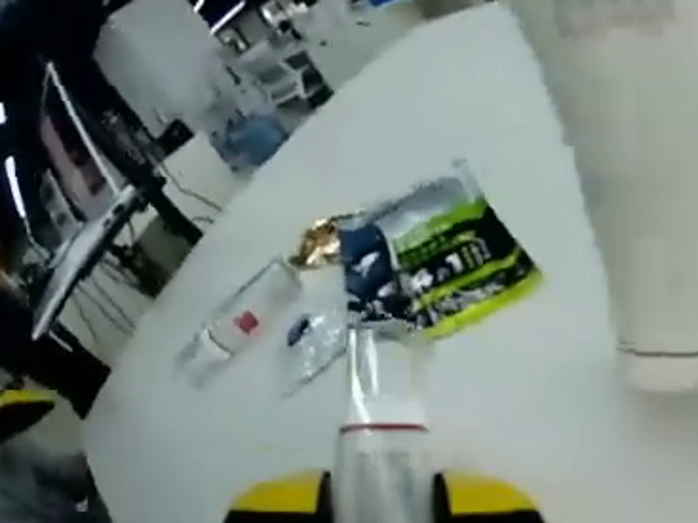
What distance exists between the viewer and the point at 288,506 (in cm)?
8.5

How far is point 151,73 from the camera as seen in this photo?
148.24 inches

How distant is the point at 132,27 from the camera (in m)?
3.556

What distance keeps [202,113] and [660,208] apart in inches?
190.13

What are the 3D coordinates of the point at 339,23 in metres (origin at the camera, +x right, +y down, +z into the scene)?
(-0.114, -1.827, 2.671)

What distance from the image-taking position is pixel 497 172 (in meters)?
0.277

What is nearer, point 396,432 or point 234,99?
point 396,432

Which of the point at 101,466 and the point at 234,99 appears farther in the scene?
the point at 234,99

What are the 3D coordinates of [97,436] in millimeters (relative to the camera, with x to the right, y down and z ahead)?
(-311, 200, 379)

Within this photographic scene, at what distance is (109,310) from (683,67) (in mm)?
1997

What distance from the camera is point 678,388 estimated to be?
0.109m

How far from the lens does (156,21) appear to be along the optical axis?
3753mm

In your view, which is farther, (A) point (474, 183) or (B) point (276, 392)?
(A) point (474, 183)

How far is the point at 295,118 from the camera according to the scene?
137.58 inches

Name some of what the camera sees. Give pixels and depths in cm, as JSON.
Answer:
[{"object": "white table", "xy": [697, 508], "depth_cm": 7.7}, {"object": "white tube", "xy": [651, 109], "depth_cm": 5.4}]

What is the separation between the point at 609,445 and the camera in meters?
0.116

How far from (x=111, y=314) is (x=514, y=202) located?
6.171 ft

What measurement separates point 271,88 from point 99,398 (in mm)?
3395
